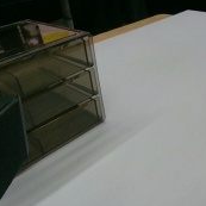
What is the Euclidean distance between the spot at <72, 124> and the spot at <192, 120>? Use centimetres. 13.3 cm
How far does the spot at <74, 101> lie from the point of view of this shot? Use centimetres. 27.0 cm
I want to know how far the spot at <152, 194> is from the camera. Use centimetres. 20.6 cm
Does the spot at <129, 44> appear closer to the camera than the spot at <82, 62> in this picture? no
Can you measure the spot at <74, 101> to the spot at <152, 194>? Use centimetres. 12.2 cm
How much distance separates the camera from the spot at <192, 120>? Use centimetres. 28.1 cm
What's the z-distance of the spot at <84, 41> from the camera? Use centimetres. 25.4 cm
